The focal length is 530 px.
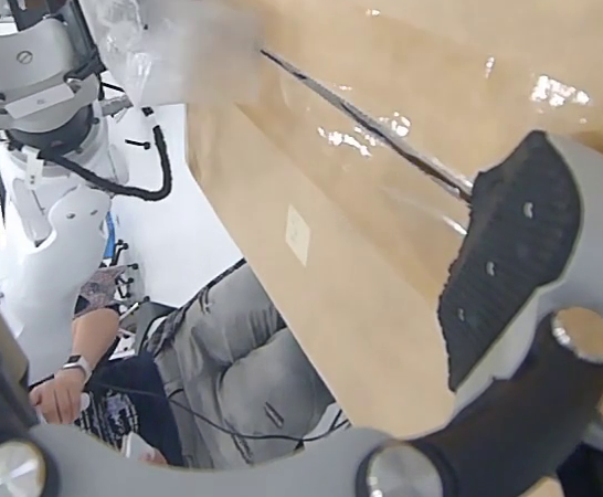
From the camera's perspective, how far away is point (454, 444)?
69 mm

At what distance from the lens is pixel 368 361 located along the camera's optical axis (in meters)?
0.199

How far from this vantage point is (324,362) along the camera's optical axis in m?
0.233

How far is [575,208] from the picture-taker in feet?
0.263

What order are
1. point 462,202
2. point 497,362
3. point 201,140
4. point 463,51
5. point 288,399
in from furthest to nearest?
point 288,399 > point 201,140 > point 462,202 > point 463,51 > point 497,362

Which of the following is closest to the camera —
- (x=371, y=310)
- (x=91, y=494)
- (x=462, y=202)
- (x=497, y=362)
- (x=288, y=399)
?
(x=91, y=494)

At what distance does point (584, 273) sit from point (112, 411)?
3.331 ft

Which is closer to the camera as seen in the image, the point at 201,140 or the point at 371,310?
the point at 371,310

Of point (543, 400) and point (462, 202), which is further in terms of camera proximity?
point (462, 202)

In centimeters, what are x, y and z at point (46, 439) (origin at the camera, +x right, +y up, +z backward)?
(-3.1, -2.3, -6.6)

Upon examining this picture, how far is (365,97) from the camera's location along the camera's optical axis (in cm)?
15.4

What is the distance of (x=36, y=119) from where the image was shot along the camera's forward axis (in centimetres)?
29.1

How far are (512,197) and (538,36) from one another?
0.112 ft

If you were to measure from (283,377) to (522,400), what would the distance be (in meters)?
0.976

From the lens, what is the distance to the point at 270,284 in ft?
0.860

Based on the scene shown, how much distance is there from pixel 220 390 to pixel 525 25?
107.5cm

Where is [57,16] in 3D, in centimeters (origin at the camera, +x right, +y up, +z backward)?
(-14.2, 13.0, -26.9)

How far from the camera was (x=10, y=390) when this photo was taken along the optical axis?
74 millimetres

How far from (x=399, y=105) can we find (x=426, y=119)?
0.011m

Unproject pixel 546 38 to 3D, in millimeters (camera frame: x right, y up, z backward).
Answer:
(45, 38, -97)

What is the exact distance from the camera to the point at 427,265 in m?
0.157

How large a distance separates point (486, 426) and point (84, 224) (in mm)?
388
